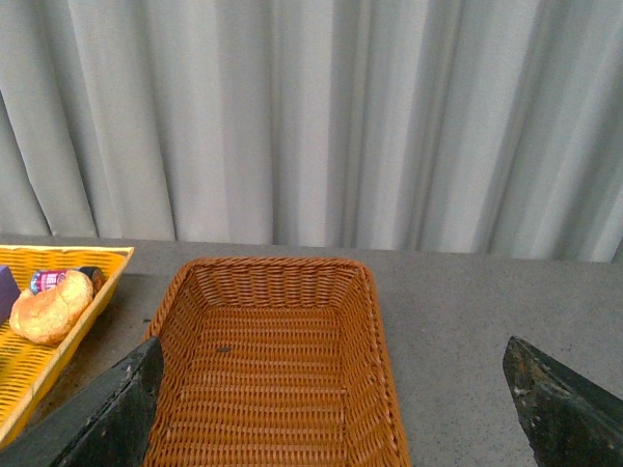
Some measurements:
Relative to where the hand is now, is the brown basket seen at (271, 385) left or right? Should be left.
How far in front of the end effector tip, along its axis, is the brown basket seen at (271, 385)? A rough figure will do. Around 23 cm to go.
